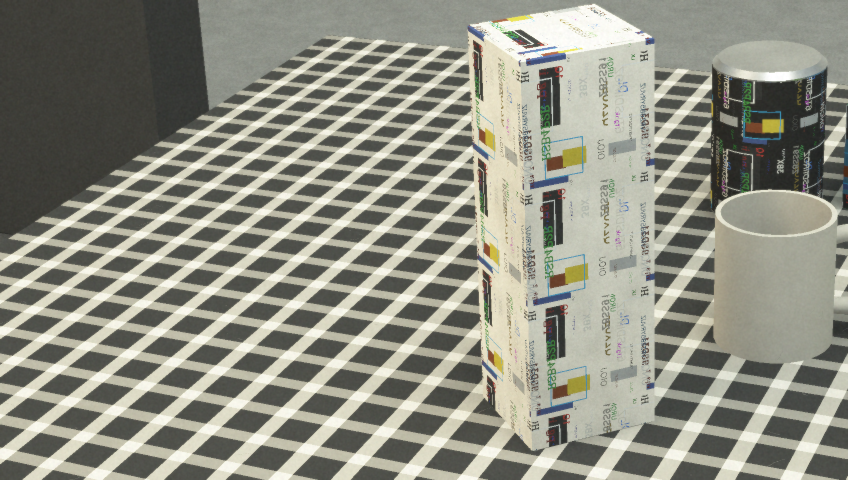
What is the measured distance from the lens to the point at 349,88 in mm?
1523

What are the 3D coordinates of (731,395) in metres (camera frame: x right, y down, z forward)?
(0.170, 0.086, 1.020)

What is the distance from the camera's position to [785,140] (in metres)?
1.19

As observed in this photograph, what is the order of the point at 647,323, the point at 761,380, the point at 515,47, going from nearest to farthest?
the point at 515,47
the point at 647,323
the point at 761,380

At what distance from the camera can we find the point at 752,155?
3.925 feet

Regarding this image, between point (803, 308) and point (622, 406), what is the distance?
130mm

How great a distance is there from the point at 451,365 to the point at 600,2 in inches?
127.78

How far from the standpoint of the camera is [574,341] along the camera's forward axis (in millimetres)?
959

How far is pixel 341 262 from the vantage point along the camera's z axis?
120.8 cm

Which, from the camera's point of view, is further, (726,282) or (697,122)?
(697,122)

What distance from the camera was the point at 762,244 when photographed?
1.02 meters

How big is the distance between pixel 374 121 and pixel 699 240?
0.34 metres

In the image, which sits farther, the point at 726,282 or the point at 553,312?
the point at 726,282

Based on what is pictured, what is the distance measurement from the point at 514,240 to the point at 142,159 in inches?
20.84

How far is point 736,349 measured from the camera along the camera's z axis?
3.476 feet

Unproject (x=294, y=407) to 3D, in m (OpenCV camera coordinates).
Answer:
(-0.072, 0.094, 1.032)

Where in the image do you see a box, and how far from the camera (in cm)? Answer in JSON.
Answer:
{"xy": [565, 221], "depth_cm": 93.0}

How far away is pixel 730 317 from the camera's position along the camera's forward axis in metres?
1.05
